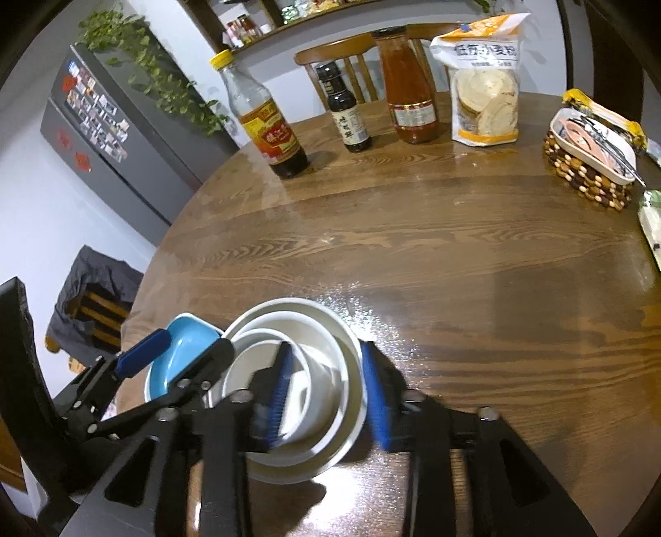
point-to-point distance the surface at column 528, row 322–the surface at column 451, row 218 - 137 mm.
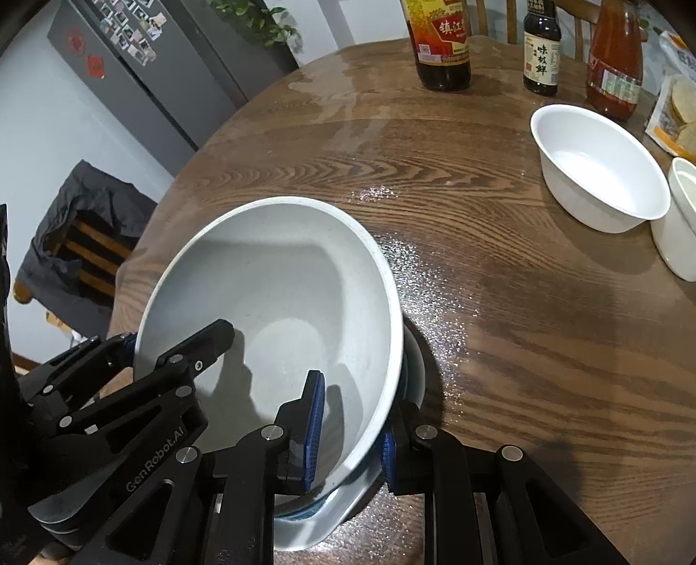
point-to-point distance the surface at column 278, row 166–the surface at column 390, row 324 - 240 mm.
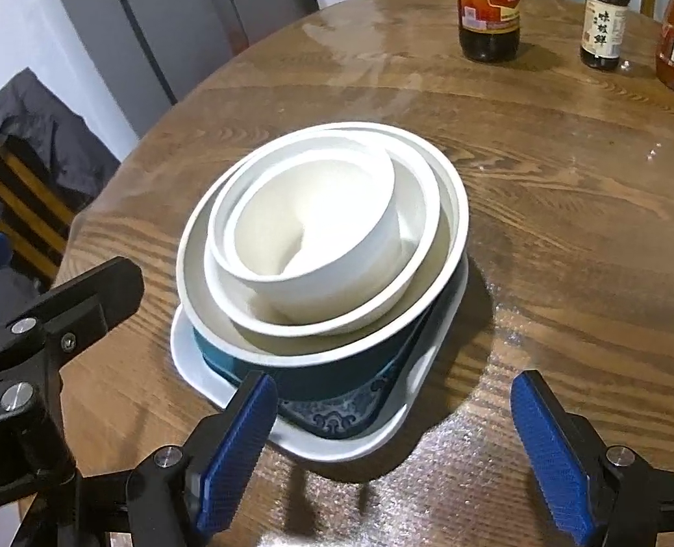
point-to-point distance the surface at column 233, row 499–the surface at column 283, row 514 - 120 mm.
